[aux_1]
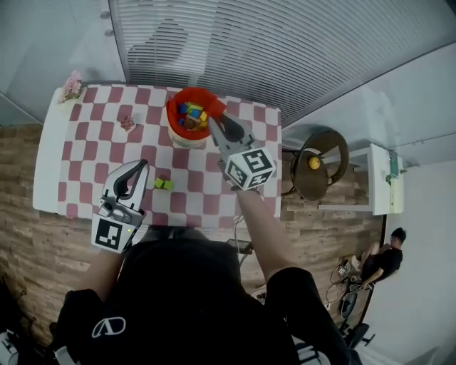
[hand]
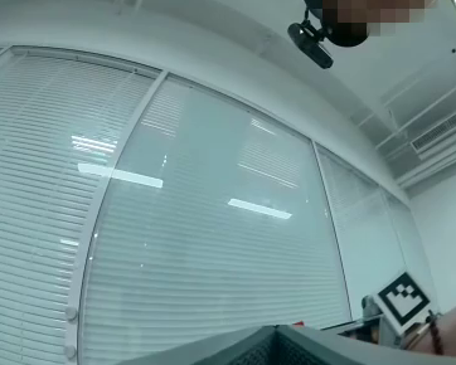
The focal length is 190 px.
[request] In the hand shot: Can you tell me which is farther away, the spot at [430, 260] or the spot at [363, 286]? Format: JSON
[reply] {"answer": "spot at [430, 260]"}
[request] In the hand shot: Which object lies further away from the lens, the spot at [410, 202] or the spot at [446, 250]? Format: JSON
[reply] {"answer": "spot at [410, 202]"}
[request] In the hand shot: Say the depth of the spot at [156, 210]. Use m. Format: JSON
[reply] {"answer_m": 0.63}
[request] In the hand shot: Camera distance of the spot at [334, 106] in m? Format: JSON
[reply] {"answer_m": 2.35}
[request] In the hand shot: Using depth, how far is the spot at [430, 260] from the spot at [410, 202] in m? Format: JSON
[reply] {"answer_m": 1.01}
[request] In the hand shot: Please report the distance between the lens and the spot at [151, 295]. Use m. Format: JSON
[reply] {"answer_m": 0.48}
